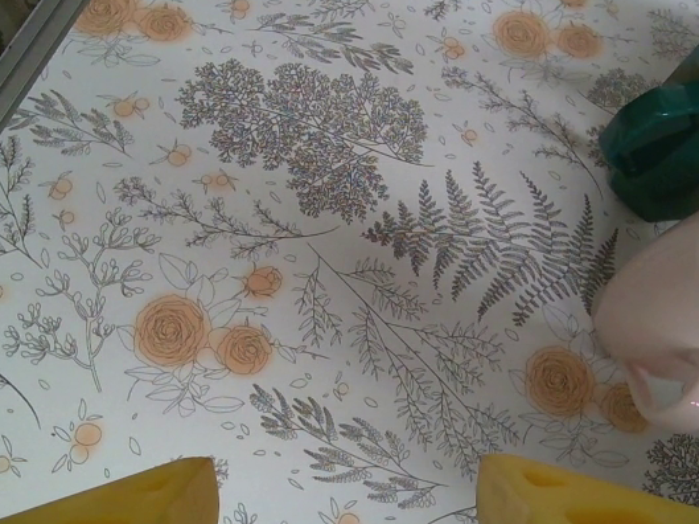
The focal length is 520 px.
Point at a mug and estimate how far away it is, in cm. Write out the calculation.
Location: (675, 312)
Edges: (675, 226), (675, 429)
Apparent size = 429 - 226 = 203 px
True size ≈ 8.7 cm
Distance = focal length * true size / apparent size = 520 * 8.7 / 203 = 22.3 cm
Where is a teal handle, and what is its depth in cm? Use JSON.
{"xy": [665, 110], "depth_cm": 22.6}
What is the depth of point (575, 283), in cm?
30.5
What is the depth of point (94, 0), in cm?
33.4
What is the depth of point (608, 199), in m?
0.324
